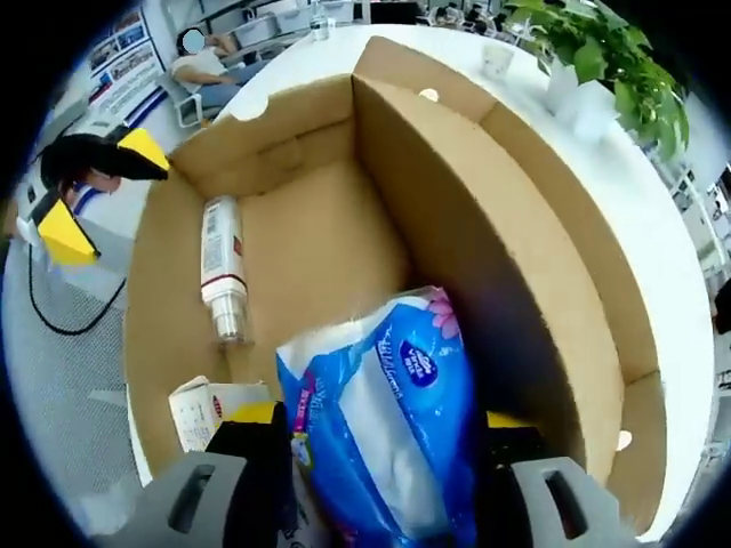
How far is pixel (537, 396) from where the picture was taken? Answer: Looks like 6.7 cm.
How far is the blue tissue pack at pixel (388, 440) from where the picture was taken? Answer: Looks like 7.8 cm.
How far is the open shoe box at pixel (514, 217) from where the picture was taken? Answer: Looks like 8.2 cm.
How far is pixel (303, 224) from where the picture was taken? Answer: Looks like 17.6 cm.
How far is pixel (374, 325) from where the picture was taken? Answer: Looks like 10.0 cm.
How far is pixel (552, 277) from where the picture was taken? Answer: Looks like 7.4 cm.
